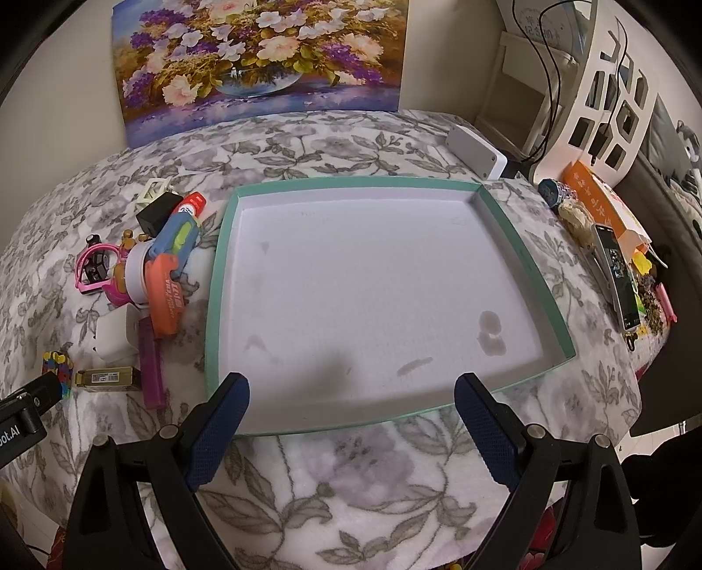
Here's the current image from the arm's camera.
(1) What distance separates the surface at (263, 518) from the camera? Don't use digits.
Solution: five inches
(2) Which is farther away in this picture, the surface at (490, 94) or the surface at (432, 449)?
Solution: the surface at (490, 94)
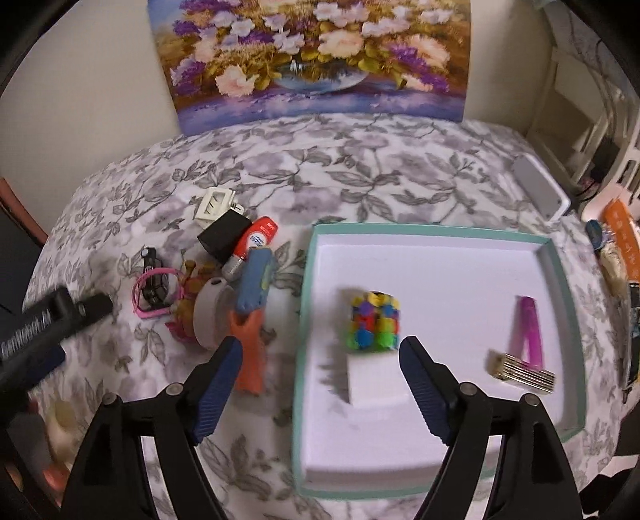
(3) What distance separates the surface at (339, 283) from the camera? Don't use digits.
Solution: nine inches
(4) Which is farther away in this picture, the surface at (490, 181) or the surface at (137, 388)?
Solution: the surface at (490, 181)
